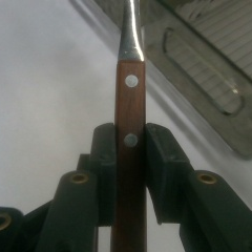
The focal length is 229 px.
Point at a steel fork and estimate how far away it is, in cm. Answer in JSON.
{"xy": [129, 121], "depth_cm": 8.6}
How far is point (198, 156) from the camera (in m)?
0.198
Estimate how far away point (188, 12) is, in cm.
25.1
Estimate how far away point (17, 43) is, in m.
0.269
